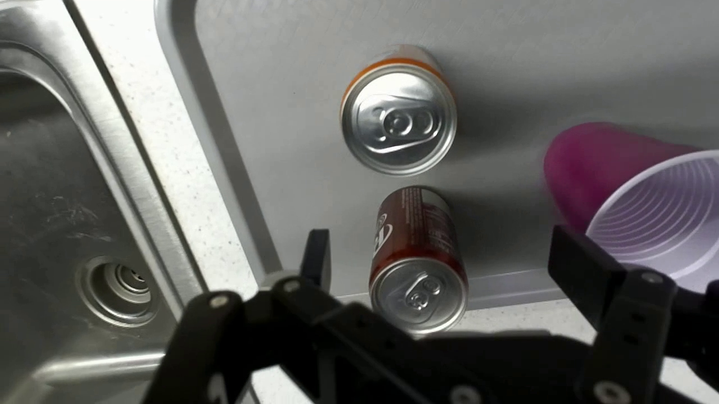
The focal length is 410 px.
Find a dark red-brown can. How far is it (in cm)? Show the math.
Location: (415, 242)
Edge pixels: (372, 260), (462, 260)
Span in the image = 462 - 372 = 90 px
Actual span ~ 5.1 cm
Depth = focal length * actual span / span in the image = 410 * 5.1 / 90 = 23.2 cm
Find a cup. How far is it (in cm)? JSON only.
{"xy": [606, 174], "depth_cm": 19.8}
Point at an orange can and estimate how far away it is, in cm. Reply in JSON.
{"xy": [399, 118], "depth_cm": 18.9}
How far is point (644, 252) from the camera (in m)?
0.240
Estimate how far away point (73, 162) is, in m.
0.478
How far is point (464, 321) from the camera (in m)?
0.363
